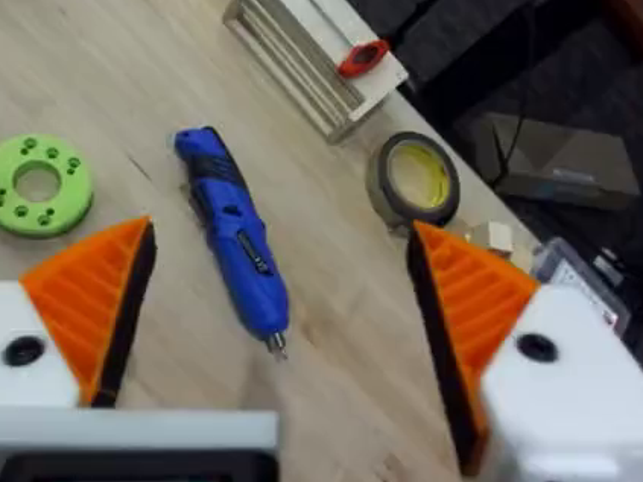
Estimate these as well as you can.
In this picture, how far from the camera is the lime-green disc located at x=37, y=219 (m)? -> 0.452
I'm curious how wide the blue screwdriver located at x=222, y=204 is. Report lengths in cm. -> 4.9
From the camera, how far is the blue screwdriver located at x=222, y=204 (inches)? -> 19.6
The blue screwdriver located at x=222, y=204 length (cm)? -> 21.5
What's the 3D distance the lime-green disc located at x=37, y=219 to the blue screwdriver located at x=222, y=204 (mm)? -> 155
